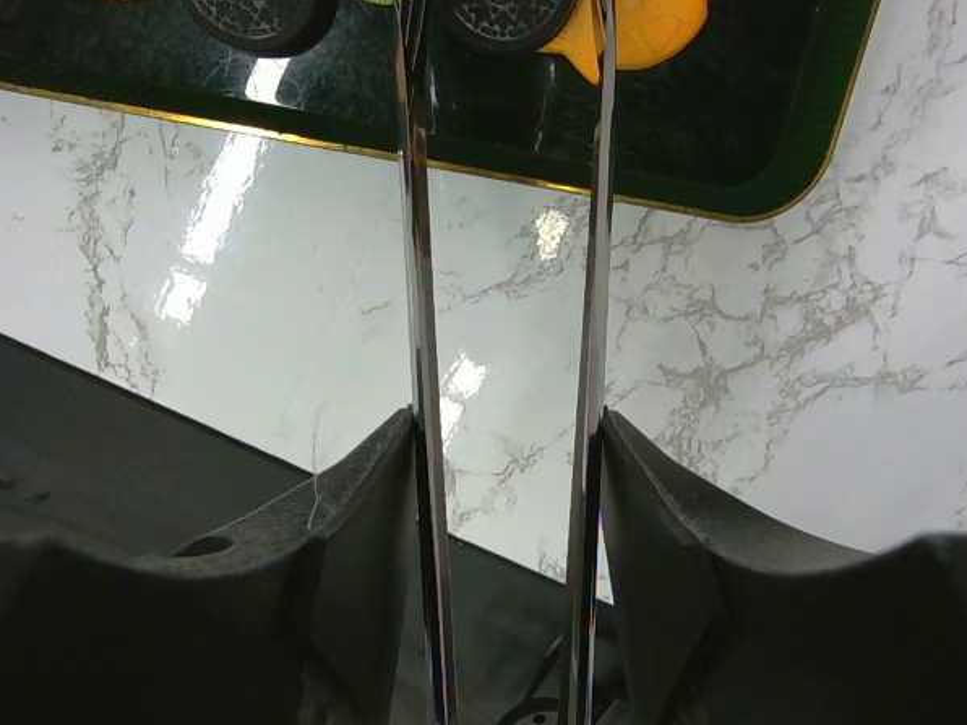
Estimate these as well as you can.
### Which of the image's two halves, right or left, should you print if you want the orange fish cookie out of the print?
left

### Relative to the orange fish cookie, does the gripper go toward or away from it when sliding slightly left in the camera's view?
away from

